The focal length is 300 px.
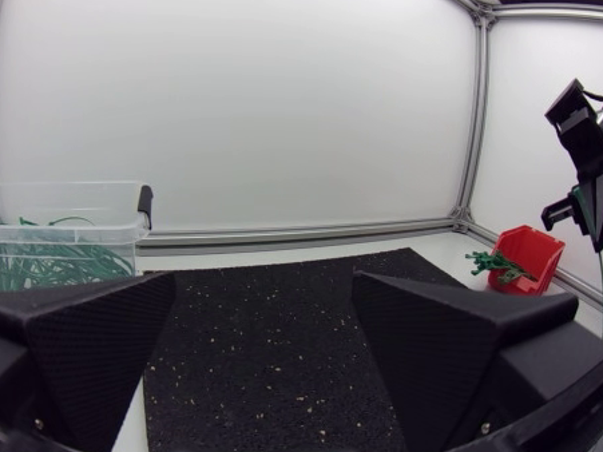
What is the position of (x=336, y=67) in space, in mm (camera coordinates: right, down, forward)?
(87, -353, 614)

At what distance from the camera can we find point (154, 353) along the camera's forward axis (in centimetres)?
31.1

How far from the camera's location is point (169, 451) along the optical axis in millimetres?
199

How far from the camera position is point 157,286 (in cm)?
9.1

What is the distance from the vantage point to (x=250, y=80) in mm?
550

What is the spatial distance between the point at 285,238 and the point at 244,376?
39.1 cm

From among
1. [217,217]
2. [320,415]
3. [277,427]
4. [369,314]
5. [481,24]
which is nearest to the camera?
[369,314]

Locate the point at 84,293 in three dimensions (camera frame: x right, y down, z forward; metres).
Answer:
(-0.051, 0.018, 0.058)

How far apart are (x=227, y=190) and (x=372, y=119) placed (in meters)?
0.392

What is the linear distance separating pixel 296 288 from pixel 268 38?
48.8 cm

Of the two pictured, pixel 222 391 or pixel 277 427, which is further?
pixel 222 391

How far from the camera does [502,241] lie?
0.574 m

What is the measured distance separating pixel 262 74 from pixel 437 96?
54.1cm

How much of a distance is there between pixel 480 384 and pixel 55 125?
0.654m

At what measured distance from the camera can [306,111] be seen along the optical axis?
2.054 feet

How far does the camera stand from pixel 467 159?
91.0 cm

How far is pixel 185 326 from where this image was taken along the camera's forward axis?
1.214 feet

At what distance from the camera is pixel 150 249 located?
550 millimetres

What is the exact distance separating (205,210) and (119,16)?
440mm

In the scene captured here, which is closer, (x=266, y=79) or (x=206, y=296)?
(x=206, y=296)

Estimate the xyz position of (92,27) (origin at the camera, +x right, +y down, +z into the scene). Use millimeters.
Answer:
(-377, -364, 370)

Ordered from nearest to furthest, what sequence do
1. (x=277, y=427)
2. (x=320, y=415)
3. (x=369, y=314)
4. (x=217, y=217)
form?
1. (x=369, y=314)
2. (x=277, y=427)
3. (x=320, y=415)
4. (x=217, y=217)

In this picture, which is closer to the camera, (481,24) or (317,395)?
(317,395)
